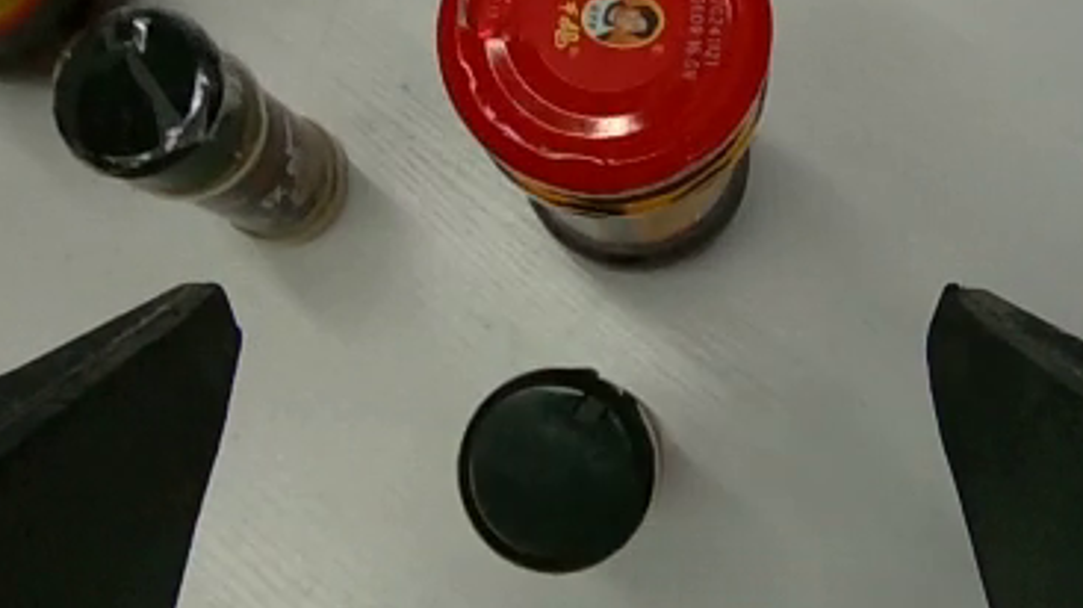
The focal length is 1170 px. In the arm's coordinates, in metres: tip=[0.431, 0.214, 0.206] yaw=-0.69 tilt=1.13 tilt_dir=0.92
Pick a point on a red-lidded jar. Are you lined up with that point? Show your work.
Red-lidded jar: pixel (606, 22)
Spot straight below the gripper: (635, 395)
Error right in the image ≈ 0.000 m
Error up in the image ≈ 0.062 m
Image right, in the arm's axes = (cos(yaw), sin(yaw)) = (cos(-0.69), sin(-0.69)) = (0.771, -0.637)
Image up, in the arm's axes = (-sin(yaw), cos(yaw)) = (0.637, 0.771)
Move = error right × image right + error up × image up = 0.000 × (0.771, -0.637) + 0.062 × (0.637, 0.771) = (0.039, 0.048) m
New position = tip + move = (0.431, 0.214) + (0.039, 0.048) = (0.470, 0.262) m
Length of the move = √(0.039² + 0.048²) = 0.062 m
Lined up (within 0.02 m)? 0.062 ≥ 0.02, so no
